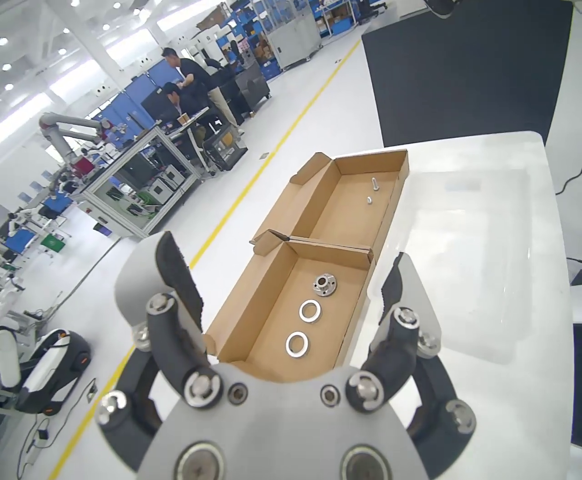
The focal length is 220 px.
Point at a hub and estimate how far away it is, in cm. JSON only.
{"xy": [323, 284], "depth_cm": 48.3}
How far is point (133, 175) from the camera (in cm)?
297.6
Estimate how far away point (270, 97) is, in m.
4.42
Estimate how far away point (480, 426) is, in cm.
25.8
